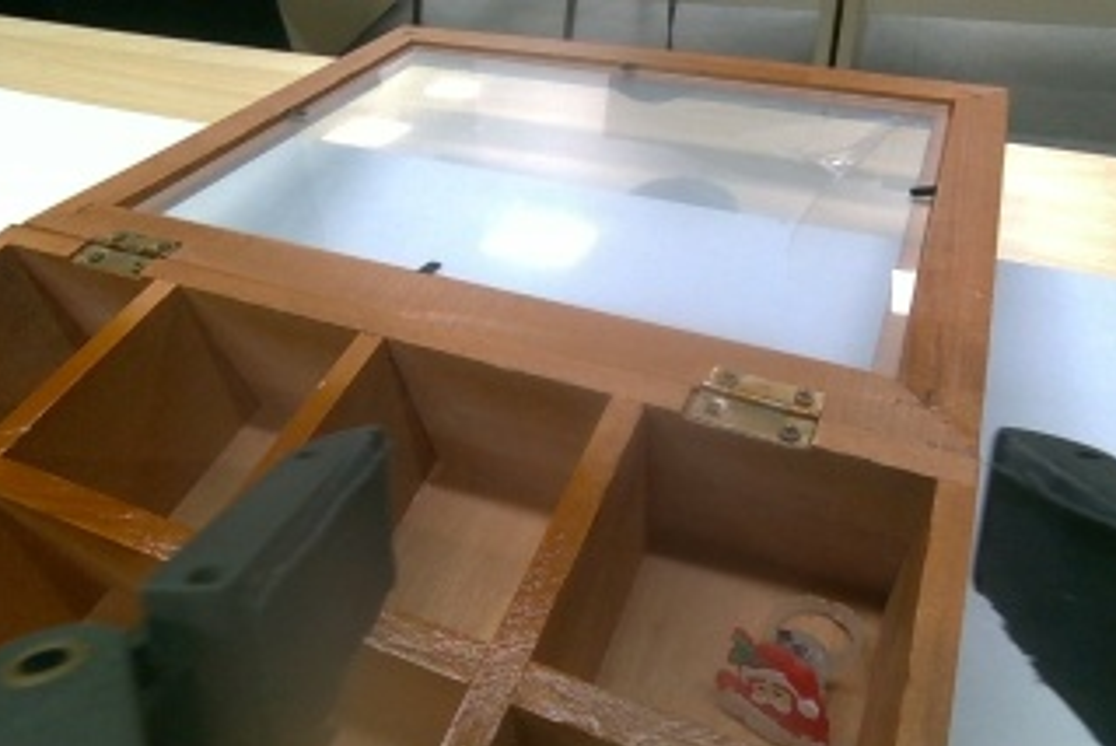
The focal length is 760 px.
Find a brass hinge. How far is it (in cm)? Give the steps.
Location: (760, 404)
Endpoints: (695, 392), (817, 422)
Size in pixels = sqrt((817 - 695)^2 + (422 - 392)^2) = 126 px
Real size ≈ 2.5 cm
Depth = focal length * real size / size in pixels = 760 * 2.5 / 126 = 15.1 cm
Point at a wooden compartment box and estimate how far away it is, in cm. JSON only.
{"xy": [400, 330], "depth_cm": 17.3}
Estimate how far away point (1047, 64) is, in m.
1.574
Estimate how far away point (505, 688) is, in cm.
11.9
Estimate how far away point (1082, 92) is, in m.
1.510
